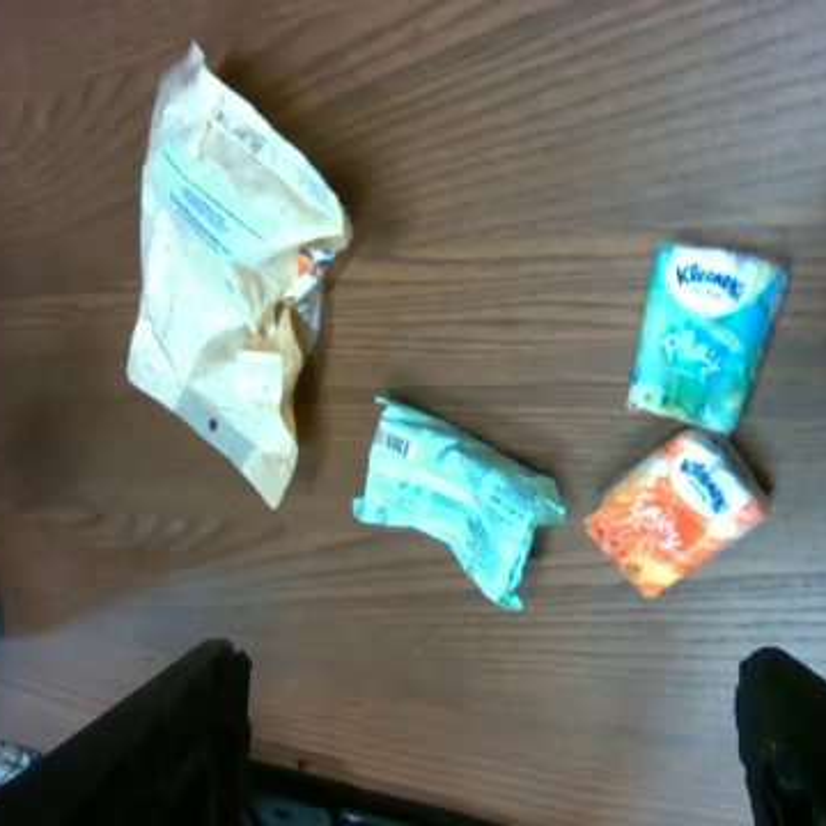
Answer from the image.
- If x runs from the photo's left edge rightward, is the teal packet at (450, 489)'s x minus the orange Kleenex pack's x negative?
- yes
- Making a two-panel strip of the orange Kleenex pack and the beige pouch arranged as they are in the photo, which panel goes on the left, the orange Kleenex pack or the beige pouch?
- the beige pouch
- If the beige pouch stays put and the teal packet at (450, 489) is nudged so they touch, which way is the teal packet at (450, 489) nudged, right or left, as the camera sees it?
- left
